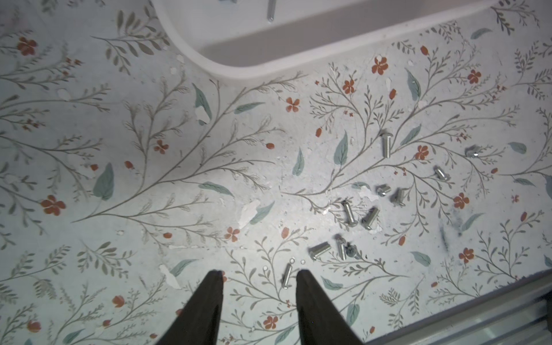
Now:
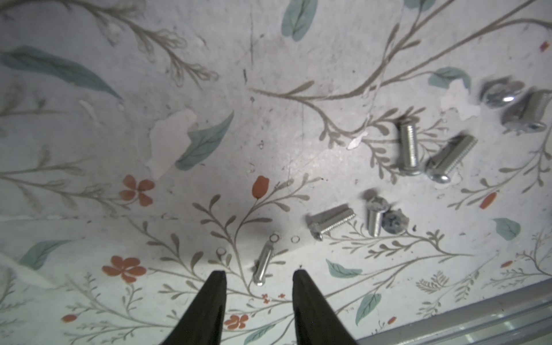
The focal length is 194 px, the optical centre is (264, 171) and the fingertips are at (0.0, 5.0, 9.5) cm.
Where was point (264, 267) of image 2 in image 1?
[287, 280]
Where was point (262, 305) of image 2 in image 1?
[286, 309]
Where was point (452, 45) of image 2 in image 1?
[357, 174]
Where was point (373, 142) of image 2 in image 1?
[334, 211]
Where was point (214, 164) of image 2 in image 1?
[265, 222]
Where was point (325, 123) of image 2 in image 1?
[311, 204]
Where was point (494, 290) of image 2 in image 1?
[436, 306]
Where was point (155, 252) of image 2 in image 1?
[233, 268]
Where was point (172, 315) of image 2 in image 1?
[234, 313]
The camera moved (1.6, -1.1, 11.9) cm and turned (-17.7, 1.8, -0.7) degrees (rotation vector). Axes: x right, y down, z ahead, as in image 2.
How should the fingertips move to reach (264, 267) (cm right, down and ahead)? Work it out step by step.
Same point in image 1: (287, 280)
Lens distortion: small, but non-square pixels can throw off triangulation
Depth by eye ≈ 10.9 cm
Right of the camera ≈ 0.0 cm
Down from the camera ≈ 5.0 cm
From the fingertips = (right, down, depth) - fingertips = (0.0, 5.0, 10.9) - (0.0, 5.0, 9.5) = (0.0, 0.0, 1.4) cm
Is that point where the fingertips would close? maybe
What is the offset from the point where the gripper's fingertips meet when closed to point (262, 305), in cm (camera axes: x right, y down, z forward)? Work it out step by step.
Same point in image 1: (286, 309)
Lens distortion: small
Without the rotation = (286, 309) rotated by (17.7, -1.8, 0.7) degrees = (276, 233)
Shift in y = 233 - 305 = -72 px
Pixels from centre = 233 - 171 = 62 px
Depth = (focal length · move down - pixels from centre · move ahead) / shift = (194 · (-1.1) - 62 · 11.9) / (-72) = (-213.4 - 737.8) / (-72) = -951.2 / (-72) = 13.2 cm
Right of the camera ≈ -0.2 cm
Down from the camera ≈ 8.5 cm
From the fingertips = (right, down, depth) - fingertips = (-0.2, 8.5, 13.2) - (0.0, 5.0, 9.5) = (-0.2, 3.5, 3.7) cm
Is that point where the fingertips would close? no
